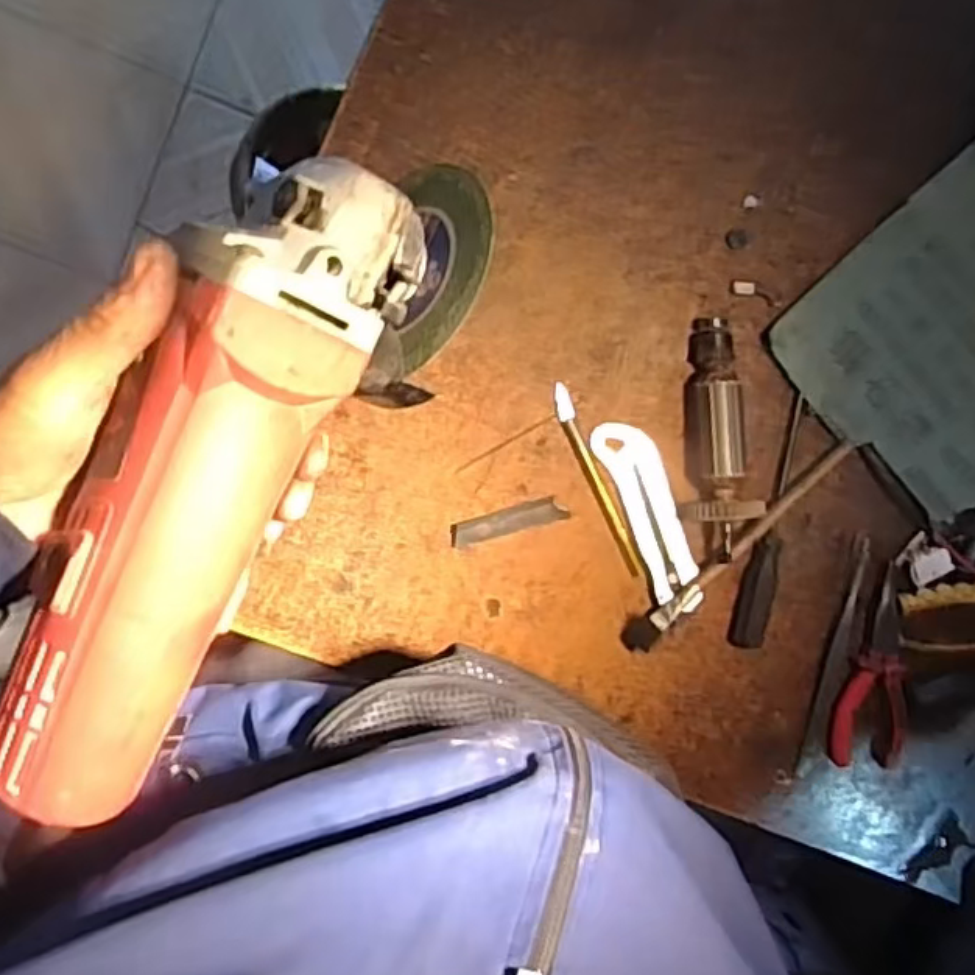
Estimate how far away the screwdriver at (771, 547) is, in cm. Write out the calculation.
Opposite edges: (801, 399), (742, 650)
Actual size across the view ≈ 16.8 cm
Apparent size = √((801 - 742)² + (650 - 399)²) = 258 px
Focal length ≈ 890 px
Depth = focal length · actual size / apparent size = 890 · 16.8 / 258 = 58.0 cm
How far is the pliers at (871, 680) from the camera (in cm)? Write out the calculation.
Opposite edges: (889, 565), (889, 768)
Actual size across the view ≈ 13.9 cm
Apparent size = 768 - 565 = 203 px
Depth = focal length · actual size / apparent size = 890 · 13.9 / 203 = 60.9 cm
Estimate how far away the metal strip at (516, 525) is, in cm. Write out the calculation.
Opposite edges: (449, 541), (568, 508)
Actual size across the view ≈ 7.8 cm
Apparent size = √((568 - 449)² + (541 - 508)²) = 123 px
Depth = focal length · actual size / apparent size = 890 · 7.8 / 123 = 56.4 cm
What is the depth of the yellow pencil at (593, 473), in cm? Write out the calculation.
Opposite edges: (553, 385), (649, 586)
Actual size across the view ≈ 14.2 cm
Apparent size = √((649 - 553)² + (586 - 385)²) = 223 px
Depth = focal length · actual size / apparent size = 890 · 14.2 / 223 = 56.7 cm
